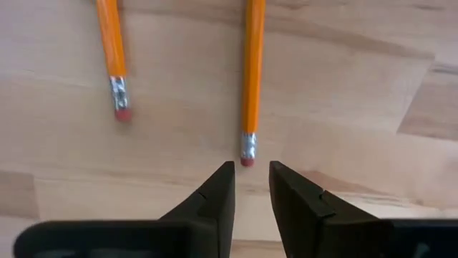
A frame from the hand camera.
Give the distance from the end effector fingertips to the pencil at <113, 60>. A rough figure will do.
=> 77 mm
